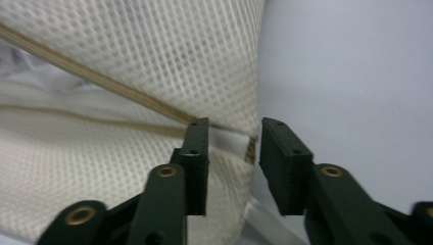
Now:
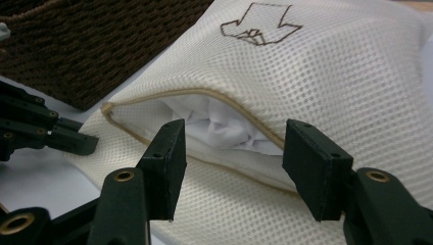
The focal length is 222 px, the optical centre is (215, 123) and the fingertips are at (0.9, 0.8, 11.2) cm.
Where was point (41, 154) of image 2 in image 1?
out of view
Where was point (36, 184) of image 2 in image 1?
out of view
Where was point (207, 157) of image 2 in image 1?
[38, 103]
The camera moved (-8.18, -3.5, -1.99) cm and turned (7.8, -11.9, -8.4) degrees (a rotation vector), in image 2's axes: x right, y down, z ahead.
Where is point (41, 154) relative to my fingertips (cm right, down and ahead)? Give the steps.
Match in image 1: out of view, so can't triangulate
Depth ≈ 24.8 cm
Right of the camera ≈ -19.6 cm
Down from the camera ≈ 3.6 cm
From the fingertips = (right, down, depth) − fingertips = (-19.6, 3.6, 24.8) − (0.9, 0.8, 11.2) = (-20.5, 2.8, 13.6) cm
Would closing now pinch that exact spot? no
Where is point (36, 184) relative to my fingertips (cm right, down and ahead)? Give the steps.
Match in image 1: out of view, so can't triangulate
Depth ≈ 22.1 cm
Right of the camera ≈ -18.0 cm
Down from the camera ≈ 6.2 cm
From the fingertips = (right, down, depth) − fingertips = (-18.0, 6.2, 22.1) − (0.9, 0.8, 11.2) = (-18.9, 5.4, 10.9) cm
Would closing now pinch that exact spot? no
